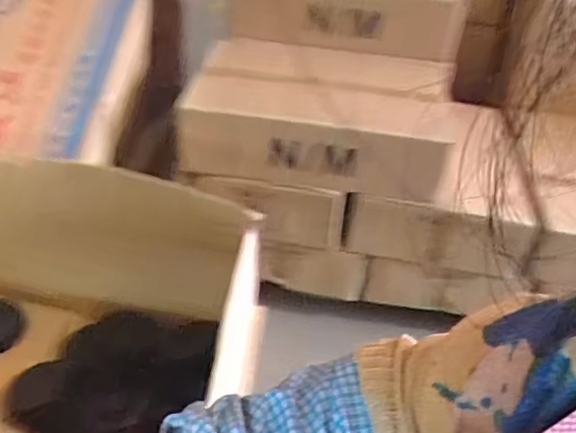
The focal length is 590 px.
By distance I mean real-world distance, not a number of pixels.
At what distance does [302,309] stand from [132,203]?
83.9 centimetres

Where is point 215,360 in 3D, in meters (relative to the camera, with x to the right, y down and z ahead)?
(-0.133, 0.265, 1.095)

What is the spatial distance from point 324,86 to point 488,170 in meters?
0.520

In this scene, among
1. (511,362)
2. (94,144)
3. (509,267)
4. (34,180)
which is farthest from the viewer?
(509,267)

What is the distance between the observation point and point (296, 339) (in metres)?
1.811

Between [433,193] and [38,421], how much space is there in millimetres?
1055

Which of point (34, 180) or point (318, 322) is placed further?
point (318, 322)

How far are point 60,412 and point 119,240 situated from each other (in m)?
0.313

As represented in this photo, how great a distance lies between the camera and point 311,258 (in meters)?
1.643

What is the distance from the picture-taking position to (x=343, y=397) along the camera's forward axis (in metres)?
0.379

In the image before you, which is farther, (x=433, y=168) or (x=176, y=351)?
(x=433, y=168)

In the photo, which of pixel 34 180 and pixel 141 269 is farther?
pixel 141 269

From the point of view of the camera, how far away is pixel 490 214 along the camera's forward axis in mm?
1566

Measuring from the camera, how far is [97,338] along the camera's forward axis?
1077mm

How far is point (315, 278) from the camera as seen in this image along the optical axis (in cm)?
169.5

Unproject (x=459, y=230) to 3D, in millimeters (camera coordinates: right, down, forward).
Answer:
(458, 36, 1589)

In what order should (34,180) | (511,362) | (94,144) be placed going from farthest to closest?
(94,144), (34,180), (511,362)

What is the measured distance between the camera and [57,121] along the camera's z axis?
1.278 m

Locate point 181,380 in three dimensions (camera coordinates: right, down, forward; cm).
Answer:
(-19.3, 29.7, 107.6)

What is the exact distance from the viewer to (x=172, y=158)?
1.469m

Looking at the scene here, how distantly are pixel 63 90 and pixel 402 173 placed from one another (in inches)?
32.93

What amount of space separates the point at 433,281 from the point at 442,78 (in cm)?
66.0

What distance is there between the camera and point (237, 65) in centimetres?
162.7
